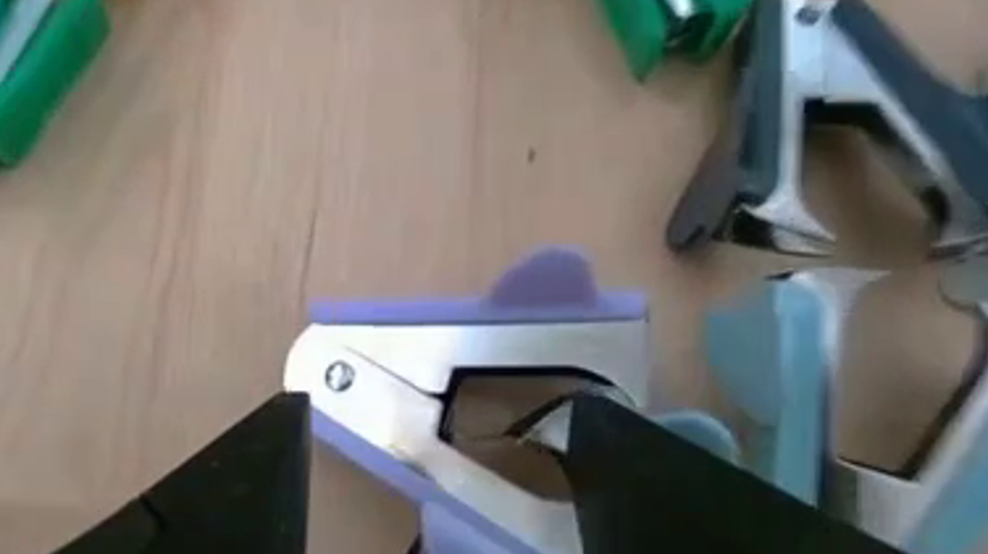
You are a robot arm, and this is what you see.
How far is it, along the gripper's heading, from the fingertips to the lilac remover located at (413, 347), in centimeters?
2.1 cm.
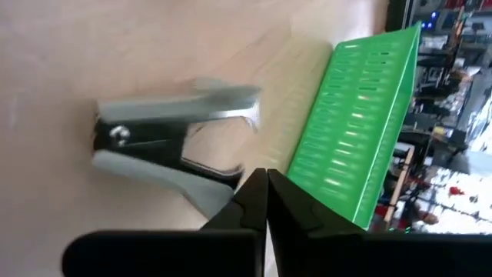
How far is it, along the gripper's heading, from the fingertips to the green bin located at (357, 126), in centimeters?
6.7 cm.
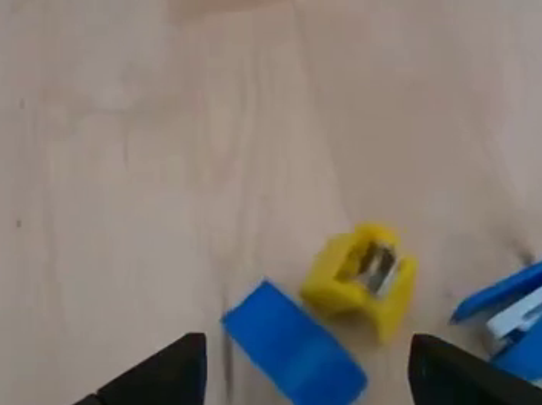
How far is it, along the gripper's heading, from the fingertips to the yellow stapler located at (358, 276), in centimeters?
2.3 cm.
